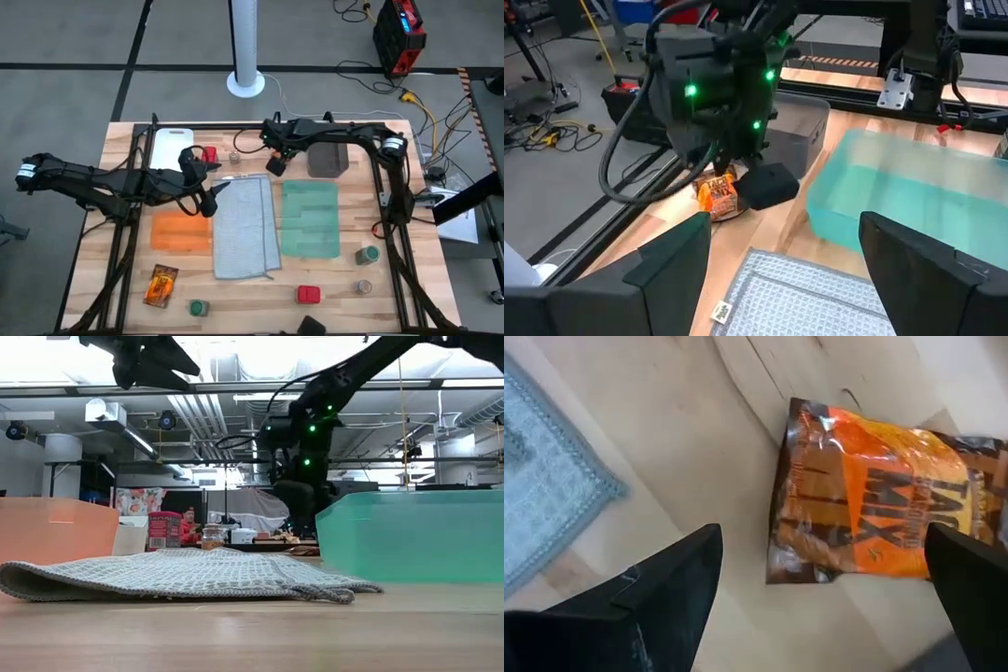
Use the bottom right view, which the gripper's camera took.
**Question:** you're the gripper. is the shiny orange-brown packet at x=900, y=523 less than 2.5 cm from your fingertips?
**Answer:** no

